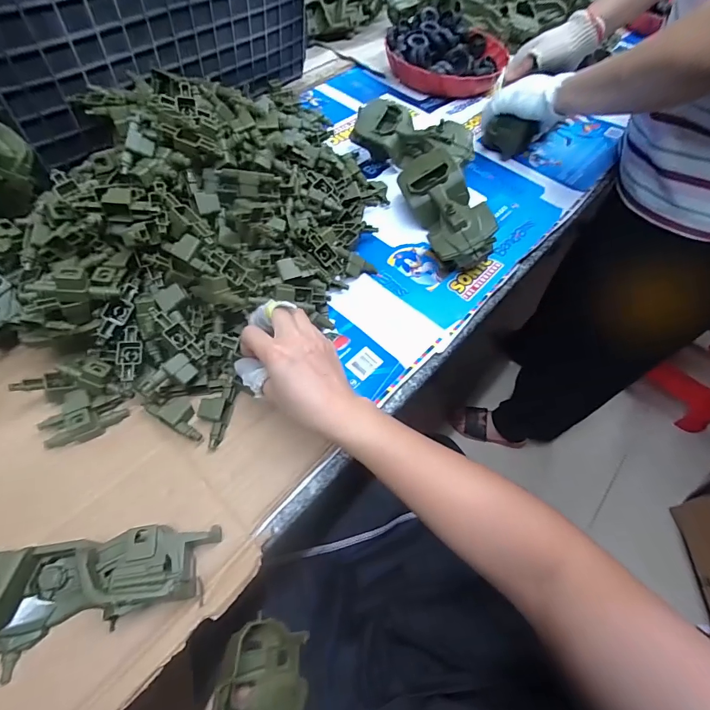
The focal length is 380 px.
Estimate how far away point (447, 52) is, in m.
0.713
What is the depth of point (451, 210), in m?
0.465
